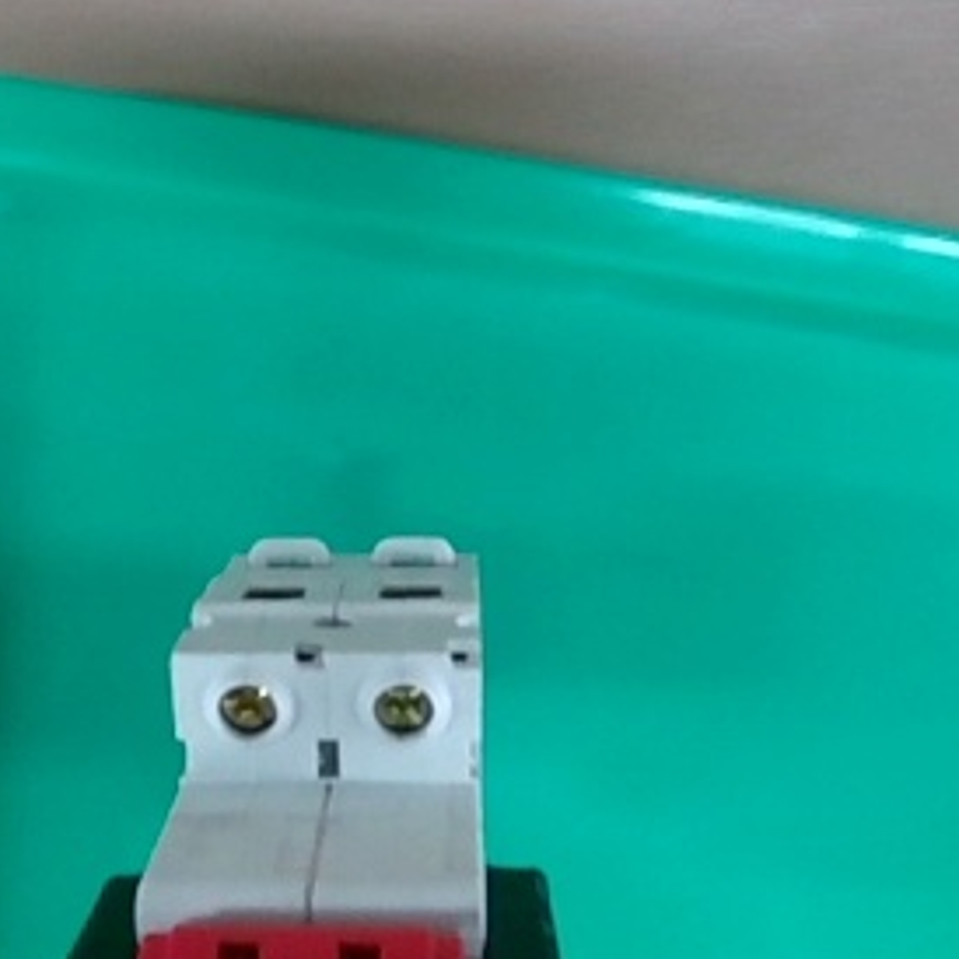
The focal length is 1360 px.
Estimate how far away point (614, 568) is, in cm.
26.7
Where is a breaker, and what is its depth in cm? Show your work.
Pixel: (313, 897)
Edge pixels: (141, 892), (484, 892)
Size in pixels = 484 - 141 = 343 px
Actual size ≈ 3.5 cm
Distance = focal length * actual size / size in pixels = 1360 * 3.5 / 343 = 13.9 cm
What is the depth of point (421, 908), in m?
0.137
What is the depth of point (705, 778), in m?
0.278
